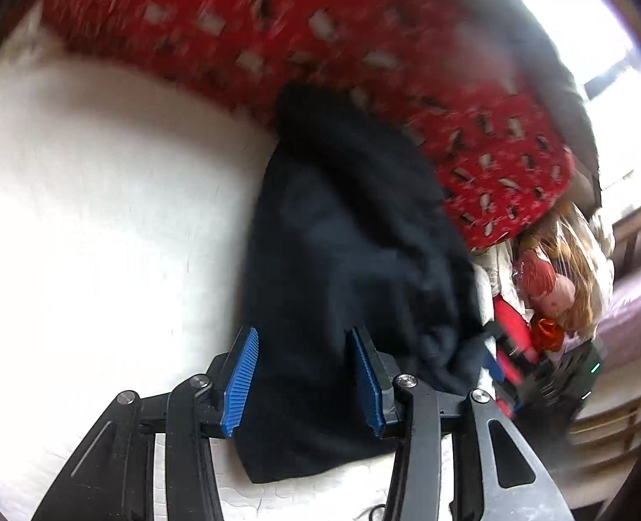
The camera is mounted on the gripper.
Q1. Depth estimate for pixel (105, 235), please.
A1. 0.134m.

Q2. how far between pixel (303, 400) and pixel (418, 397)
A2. 0.072m.

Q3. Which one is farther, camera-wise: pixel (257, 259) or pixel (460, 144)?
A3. Pixel (460, 144).

